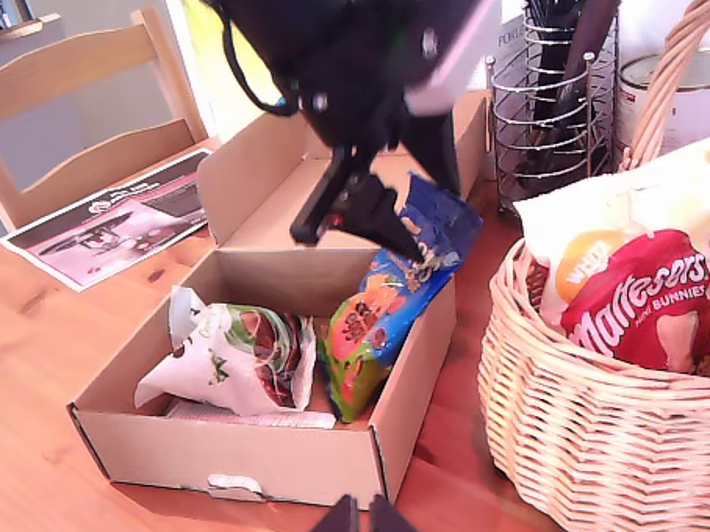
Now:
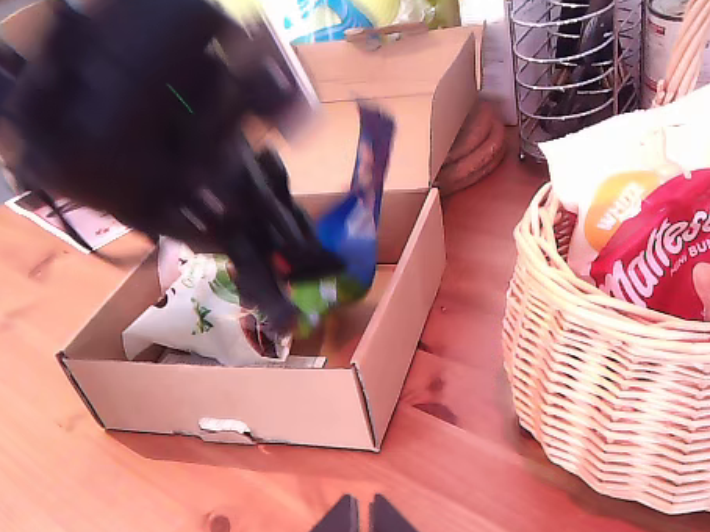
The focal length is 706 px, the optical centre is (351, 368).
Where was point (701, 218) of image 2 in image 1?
[664, 274]
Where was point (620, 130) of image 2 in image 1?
[588, 192]
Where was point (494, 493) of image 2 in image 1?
[470, 531]
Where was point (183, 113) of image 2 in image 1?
moved
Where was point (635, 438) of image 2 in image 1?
[601, 479]
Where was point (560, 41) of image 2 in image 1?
[538, 104]
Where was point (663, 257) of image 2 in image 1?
[629, 309]
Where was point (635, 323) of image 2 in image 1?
[600, 371]
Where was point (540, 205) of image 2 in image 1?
[514, 259]
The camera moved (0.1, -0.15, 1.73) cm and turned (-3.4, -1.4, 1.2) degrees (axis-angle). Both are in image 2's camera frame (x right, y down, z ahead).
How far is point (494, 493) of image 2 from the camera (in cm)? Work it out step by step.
In image 1: (470, 531)
Lens distortion: small
Without the rotation = (470, 531) rotated by (3.4, 1.4, -1.2) degrees = (489, 485)
Disparity in y = 485 − 493 = -8 px, too small to triangulate
Depth ≈ 37.4 cm
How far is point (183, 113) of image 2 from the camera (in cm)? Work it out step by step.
In image 1: it moved, so can't triangulate
Depth ≈ 29.9 cm
